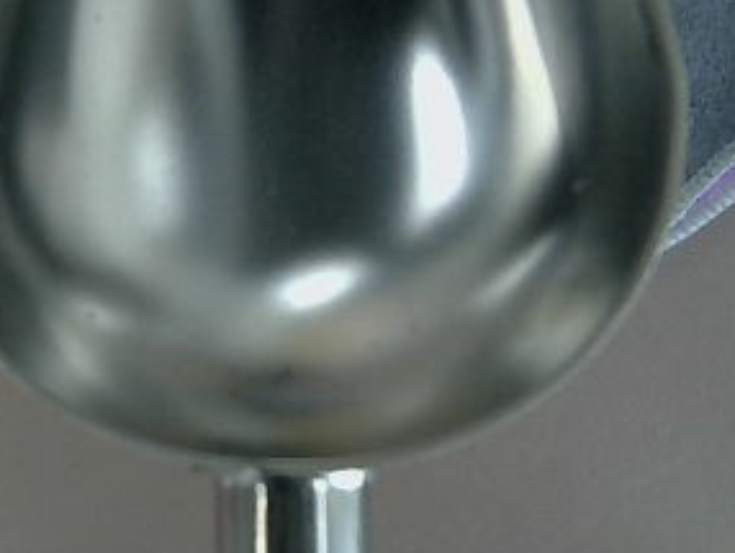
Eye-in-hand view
Is pixel (553, 369) at a shallower depth than pixel (353, 199)?
A: Yes
B: No
B: No
Find the distance between pixel (466, 340) and the camera.
A: 2.8 inches
B: 5.7 inches
B: 5.7 inches
Pixel (504, 448) — depth?
A: 14.7 inches
B: 35.1 inches
C: 54.3 inches
D: 22.7 inches
A: 14.7 inches
i need the depth for pixel (376, 245)
A: 5.4 inches
B: 11.2 inches
C: 7.8 inches
D: 3.7 inches
A: 5.4 inches
